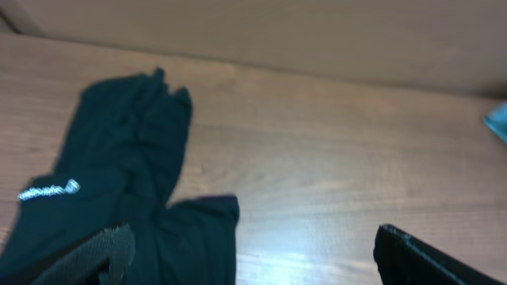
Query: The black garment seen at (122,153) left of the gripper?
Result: Yes
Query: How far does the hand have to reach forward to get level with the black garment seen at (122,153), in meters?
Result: 0.27 m
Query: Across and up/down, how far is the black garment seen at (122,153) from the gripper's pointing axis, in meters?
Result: 0.20 m to the left, 0.11 m down
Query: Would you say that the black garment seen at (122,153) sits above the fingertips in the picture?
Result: Yes
